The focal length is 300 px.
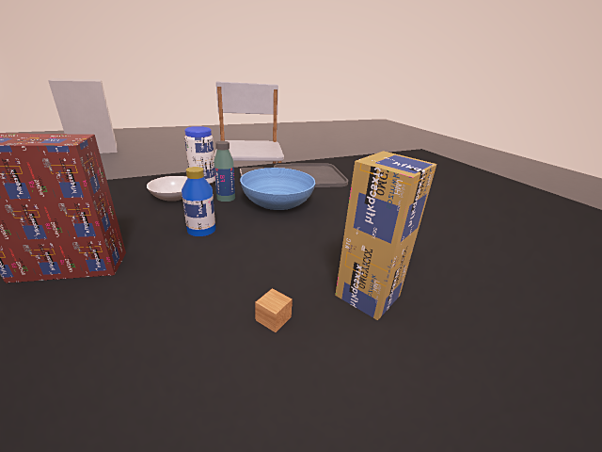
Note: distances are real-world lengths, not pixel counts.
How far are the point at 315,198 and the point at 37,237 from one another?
54.6 centimetres

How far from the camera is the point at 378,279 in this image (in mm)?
395

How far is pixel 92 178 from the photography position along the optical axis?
0.415m

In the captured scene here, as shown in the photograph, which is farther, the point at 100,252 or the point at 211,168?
the point at 211,168

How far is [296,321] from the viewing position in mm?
411

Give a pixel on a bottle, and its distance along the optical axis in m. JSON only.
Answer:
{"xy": [224, 172], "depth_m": 0.694}

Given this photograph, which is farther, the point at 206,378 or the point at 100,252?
the point at 100,252

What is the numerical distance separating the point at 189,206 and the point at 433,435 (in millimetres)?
485

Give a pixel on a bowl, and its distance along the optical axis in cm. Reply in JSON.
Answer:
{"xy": [167, 186], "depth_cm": 75.6}

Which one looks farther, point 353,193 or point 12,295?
point 12,295

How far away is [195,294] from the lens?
0.446 meters

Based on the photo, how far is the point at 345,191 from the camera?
2.722 feet

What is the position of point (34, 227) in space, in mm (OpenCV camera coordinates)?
(-362, 2, 413)

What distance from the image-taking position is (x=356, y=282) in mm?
423

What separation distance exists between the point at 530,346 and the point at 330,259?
0.993 feet

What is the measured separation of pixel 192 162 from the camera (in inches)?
30.53

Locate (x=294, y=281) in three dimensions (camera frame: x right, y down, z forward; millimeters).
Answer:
(-10, 88, 485)

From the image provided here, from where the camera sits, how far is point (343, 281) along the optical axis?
0.438 m

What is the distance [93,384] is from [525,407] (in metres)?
0.458
